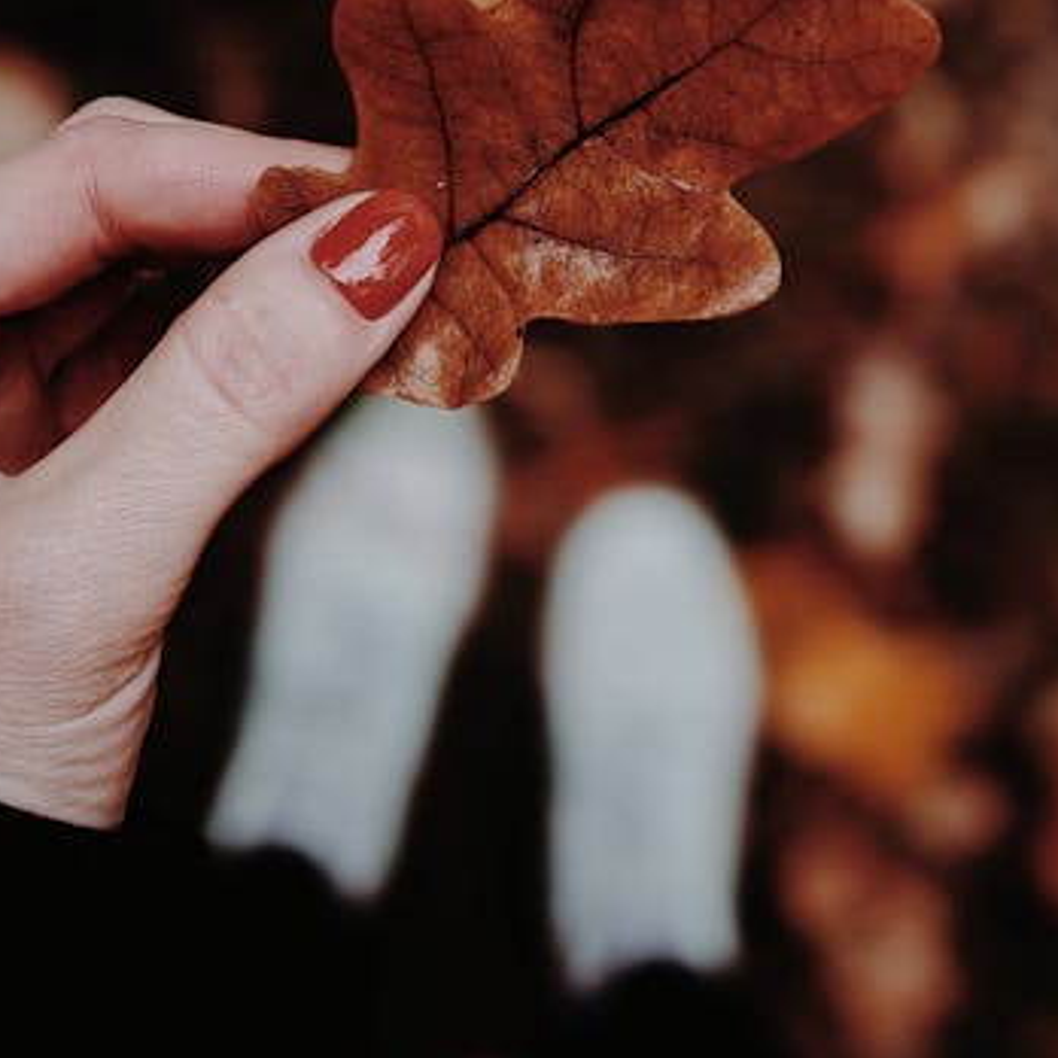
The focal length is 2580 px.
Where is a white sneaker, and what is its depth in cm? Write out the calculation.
Location: (360, 633)
Edge pixels: (305, 852), (421, 408)
Apparent span = √((421 - 305)² + (852 - 408)²) = 459 px
True span ≈ 19.0 cm
Depth = focal length × true span / apparent span = 2580 × 19.0 / 459 = 106.8 cm
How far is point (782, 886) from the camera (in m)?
1.040
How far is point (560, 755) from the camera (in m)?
1.078
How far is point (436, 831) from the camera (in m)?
1.051
